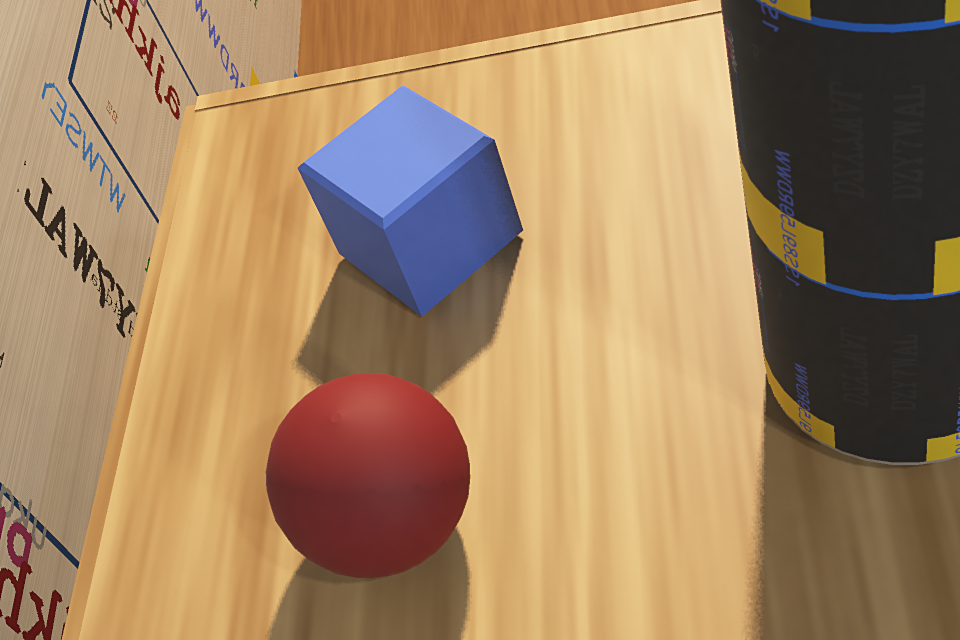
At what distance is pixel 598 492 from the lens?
0.852 ft

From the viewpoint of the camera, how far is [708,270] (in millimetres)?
289

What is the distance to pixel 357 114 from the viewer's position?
1.160 feet

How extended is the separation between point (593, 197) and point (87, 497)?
0.311 m

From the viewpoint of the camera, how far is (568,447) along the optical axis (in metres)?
0.268

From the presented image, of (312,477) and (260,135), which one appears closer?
(312,477)

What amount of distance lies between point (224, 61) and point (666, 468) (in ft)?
2.109

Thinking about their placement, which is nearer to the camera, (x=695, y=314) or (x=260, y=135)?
(x=695, y=314)

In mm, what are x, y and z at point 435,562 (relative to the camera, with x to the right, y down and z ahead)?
(-9, 49, 258)

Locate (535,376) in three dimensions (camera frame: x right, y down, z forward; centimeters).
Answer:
(1.2, 1.2, 28.2)

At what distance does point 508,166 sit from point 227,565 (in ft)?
0.402

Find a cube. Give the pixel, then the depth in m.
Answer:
[413,198], 0.279 m

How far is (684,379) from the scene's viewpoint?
10.70 inches

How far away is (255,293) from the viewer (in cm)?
31.9

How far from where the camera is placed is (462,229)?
29.3cm

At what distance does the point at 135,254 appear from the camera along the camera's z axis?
63.3 cm

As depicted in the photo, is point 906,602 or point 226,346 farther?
point 226,346
